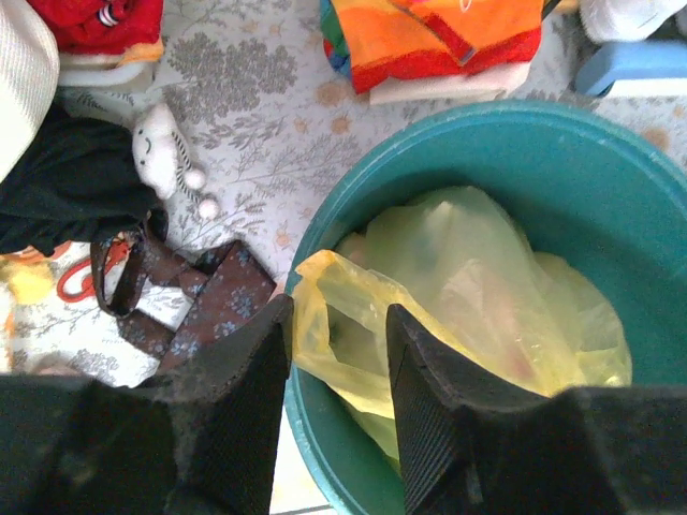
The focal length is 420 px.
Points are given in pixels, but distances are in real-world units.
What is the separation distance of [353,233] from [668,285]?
204 millimetres

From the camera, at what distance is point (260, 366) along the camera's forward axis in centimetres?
9.2

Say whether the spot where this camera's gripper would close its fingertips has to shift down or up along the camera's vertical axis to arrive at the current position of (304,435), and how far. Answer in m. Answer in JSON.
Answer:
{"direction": "down", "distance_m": 0.065}

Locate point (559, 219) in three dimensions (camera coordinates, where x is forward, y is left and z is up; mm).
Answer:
(299, -156, 32)

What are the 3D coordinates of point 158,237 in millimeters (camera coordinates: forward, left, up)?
(436, 194, 28)

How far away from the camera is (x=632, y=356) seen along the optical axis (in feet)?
0.922

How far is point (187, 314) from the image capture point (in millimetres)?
427

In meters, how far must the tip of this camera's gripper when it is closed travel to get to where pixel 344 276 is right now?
0.017

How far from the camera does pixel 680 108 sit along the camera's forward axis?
51.8 centimetres

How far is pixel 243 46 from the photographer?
472 millimetres

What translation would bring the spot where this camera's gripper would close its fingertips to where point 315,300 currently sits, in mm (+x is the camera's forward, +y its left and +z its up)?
(7, 9, 2)

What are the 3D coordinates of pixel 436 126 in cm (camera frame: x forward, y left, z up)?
(20.7, -4.6, 6.9)

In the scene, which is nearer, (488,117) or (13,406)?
(13,406)

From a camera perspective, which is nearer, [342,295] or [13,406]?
[13,406]

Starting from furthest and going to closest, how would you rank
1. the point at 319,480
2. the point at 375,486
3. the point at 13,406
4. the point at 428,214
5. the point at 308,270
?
the point at 428,214, the point at 375,486, the point at 319,480, the point at 308,270, the point at 13,406

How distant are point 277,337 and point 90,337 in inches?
16.43

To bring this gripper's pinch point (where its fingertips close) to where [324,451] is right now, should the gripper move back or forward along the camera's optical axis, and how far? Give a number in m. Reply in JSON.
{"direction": "forward", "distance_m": 0.054}

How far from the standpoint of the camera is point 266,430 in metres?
0.103

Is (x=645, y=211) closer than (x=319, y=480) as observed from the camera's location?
No

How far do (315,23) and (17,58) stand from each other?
0.989ft

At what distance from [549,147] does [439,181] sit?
7.9 cm

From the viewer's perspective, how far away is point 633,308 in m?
0.281

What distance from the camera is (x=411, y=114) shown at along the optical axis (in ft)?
1.597

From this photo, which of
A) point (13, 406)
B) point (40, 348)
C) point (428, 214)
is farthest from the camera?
point (40, 348)

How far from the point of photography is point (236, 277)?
1.426 ft

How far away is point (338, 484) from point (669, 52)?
55.7 cm

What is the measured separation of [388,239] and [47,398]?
26.5cm
